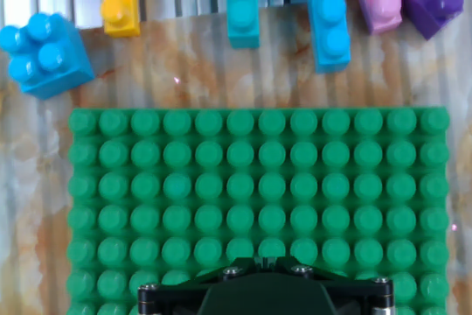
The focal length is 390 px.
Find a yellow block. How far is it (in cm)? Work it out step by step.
Pixel: (123, 29)
Edges: (103, 18), (138, 18)
Size in pixels = 138 - 103 = 35 px
True size: about 3.7 cm
Depth = focal length * true size / size in pixels = 390 * 3.7 / 35 = 41.2 cm
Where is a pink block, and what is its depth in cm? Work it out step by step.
Pixel: (380, 22)
Edges: (364, 17), (401, 17)
Size in pixels = 401 - 364 = 37 px
True size: about 3.7 cm
Depth = focal length * true size / size in pixels = 390 * 3.7 / 37 = 39.0 cm
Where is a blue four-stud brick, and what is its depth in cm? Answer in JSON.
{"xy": [50, 68], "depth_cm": 38.8}
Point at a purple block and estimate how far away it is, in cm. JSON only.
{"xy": [438, 16], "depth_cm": 39.0}
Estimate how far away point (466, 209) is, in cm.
42.7
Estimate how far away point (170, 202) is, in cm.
40.0
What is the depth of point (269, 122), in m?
0.392
